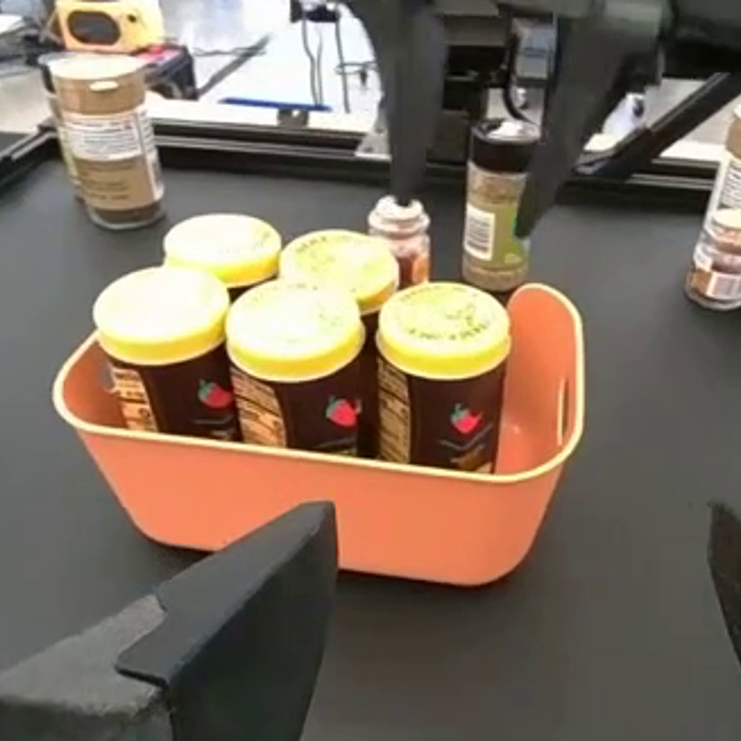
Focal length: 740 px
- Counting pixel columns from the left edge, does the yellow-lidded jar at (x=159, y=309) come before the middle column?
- yes
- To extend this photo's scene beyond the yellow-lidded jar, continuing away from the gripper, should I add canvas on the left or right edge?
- left
